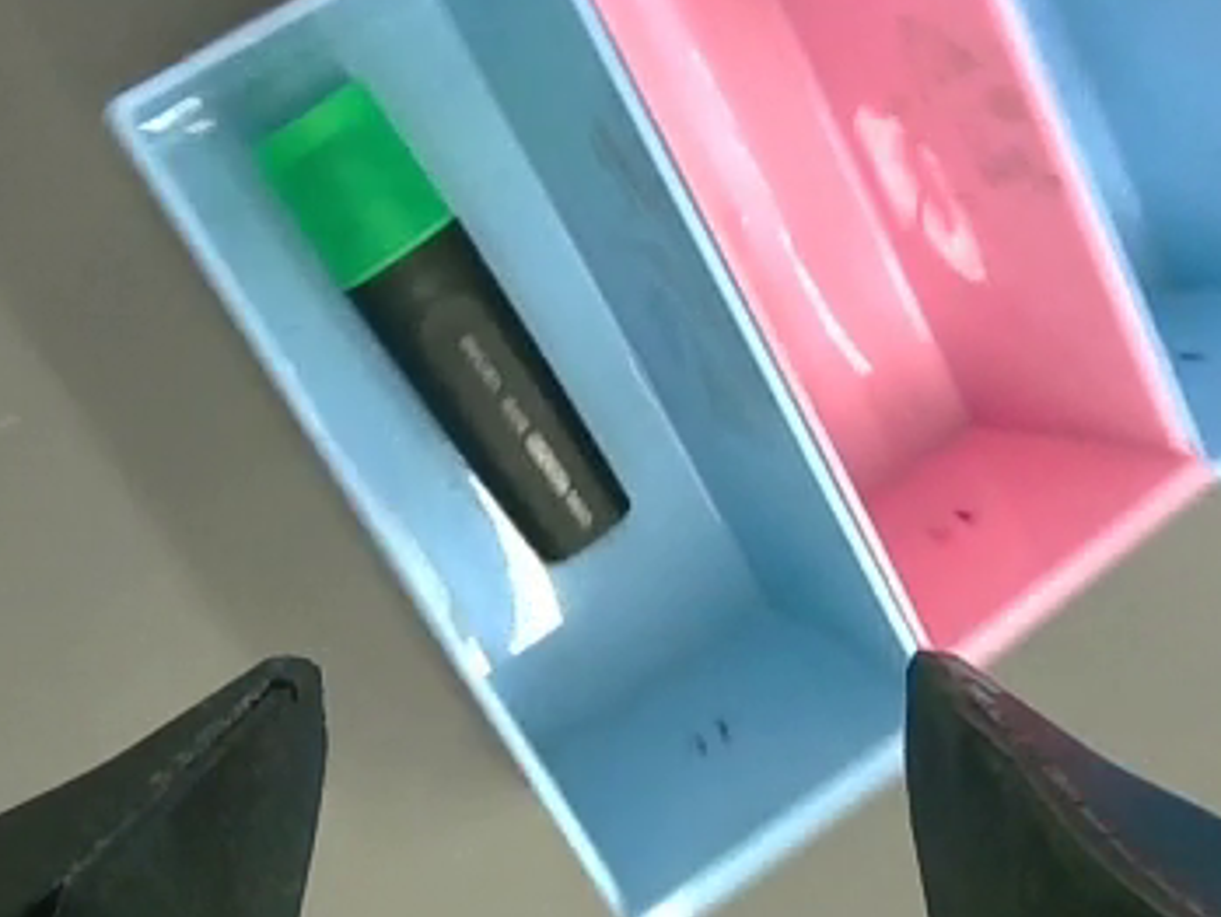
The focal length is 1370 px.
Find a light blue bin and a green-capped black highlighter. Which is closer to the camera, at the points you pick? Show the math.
Light blue bin: at (687, 684), depth ~ 31.0 cm
Green-capped black highlighter: at (337, 162), depth ~ 26.0 cm
Compare the depths: 26.0 < 31.0
Closer: green-capped black highlighter
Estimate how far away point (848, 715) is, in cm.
27.0
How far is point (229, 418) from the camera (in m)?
0.279
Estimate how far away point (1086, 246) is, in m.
0.268
